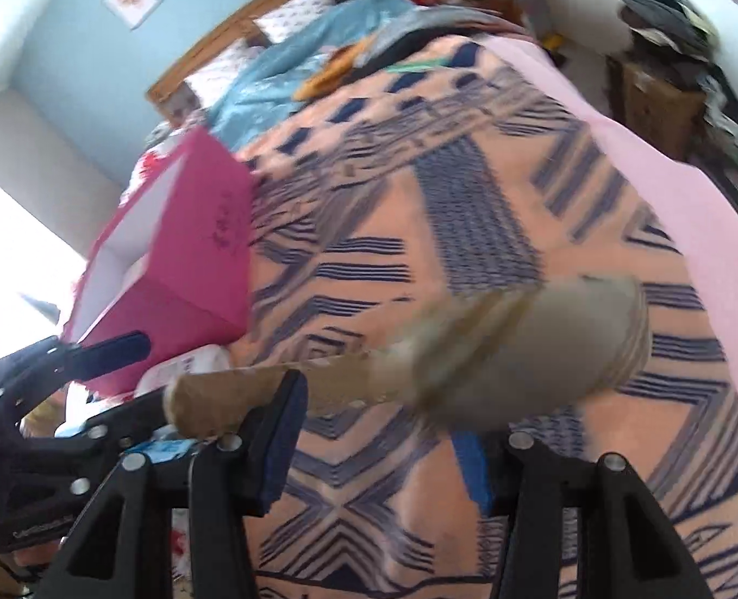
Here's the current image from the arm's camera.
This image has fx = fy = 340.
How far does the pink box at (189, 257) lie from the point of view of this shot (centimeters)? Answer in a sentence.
The distance from the camera to the pink box at (189, 257) comes out to 24.1 cm.

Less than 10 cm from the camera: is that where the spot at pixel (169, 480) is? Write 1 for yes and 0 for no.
1

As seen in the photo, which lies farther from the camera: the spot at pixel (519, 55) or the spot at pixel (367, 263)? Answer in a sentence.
Of the spot at pixel (519, 55) and the spot at pixel (367, 263), the more distant from the viewpoint is the spot at pixel (519, 55).

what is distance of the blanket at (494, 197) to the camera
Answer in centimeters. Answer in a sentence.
The distance from the camera to the blanket at (494, 197) comes out to 21.0 cm.

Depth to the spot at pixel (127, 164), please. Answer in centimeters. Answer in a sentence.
The camera sees the spot at pixel (127, 164) at a depth of 212.7 cm.

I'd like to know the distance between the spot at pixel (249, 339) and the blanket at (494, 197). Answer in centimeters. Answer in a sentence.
A string stretched from the spot at pixel (249, 339) to the blanket at (494, 197) would measure 21.9 cm.

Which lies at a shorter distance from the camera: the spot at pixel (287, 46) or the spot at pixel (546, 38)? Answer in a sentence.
Of the spot at pixel (287, 46) and the spot at pixel (546, 38), the one in front from the camera's view is the spot at pixel (287, 46).

